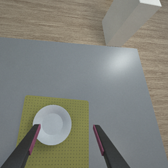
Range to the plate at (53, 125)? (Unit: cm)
approx. 38.9 cm
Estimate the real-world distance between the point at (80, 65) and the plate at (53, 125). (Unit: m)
approx. 0.294 m
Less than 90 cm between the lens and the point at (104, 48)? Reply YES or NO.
YES
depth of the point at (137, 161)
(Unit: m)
approx. 0.461 m
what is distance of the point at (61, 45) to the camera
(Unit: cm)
approx. 52.2 cm
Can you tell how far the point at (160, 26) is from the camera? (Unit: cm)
approx. 201.0 cm
